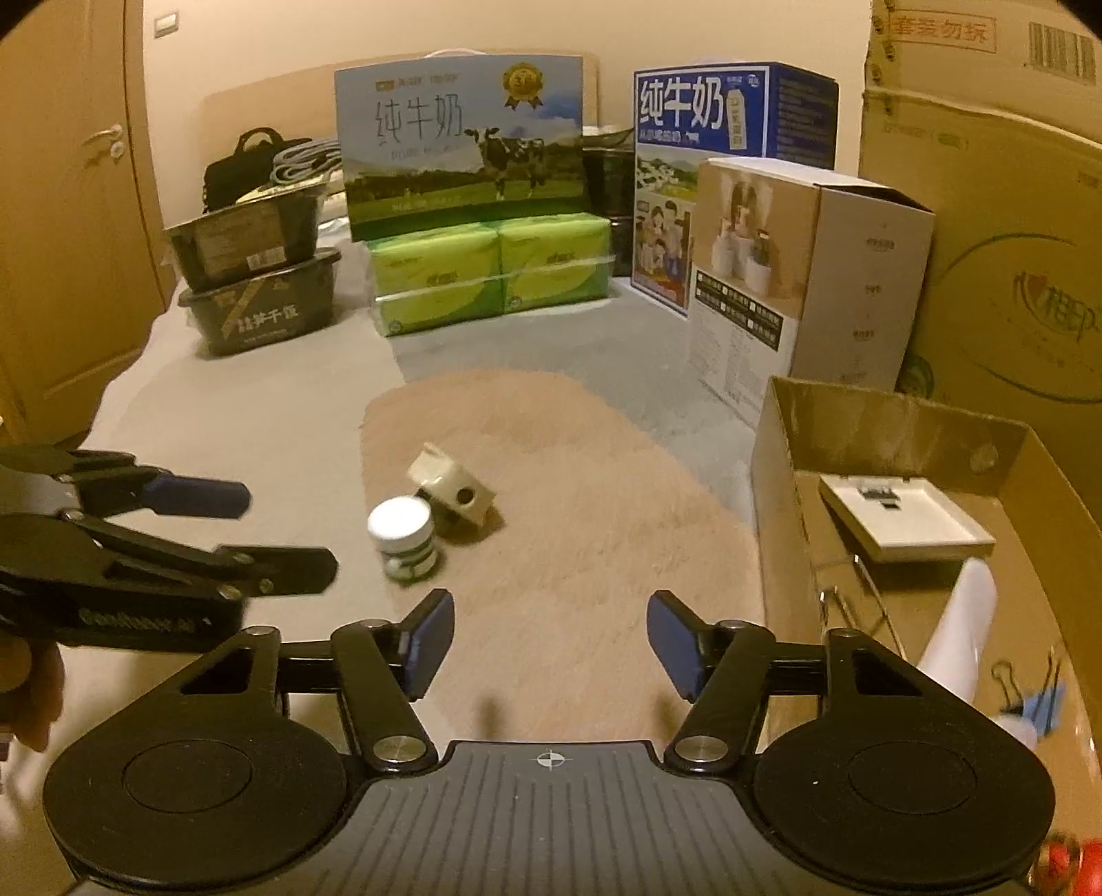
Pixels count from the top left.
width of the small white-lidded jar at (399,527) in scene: 2.9 cm
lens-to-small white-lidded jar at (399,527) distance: 23.6 cm
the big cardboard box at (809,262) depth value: 25.9 cm
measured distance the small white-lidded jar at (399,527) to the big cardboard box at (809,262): 27.1 cm
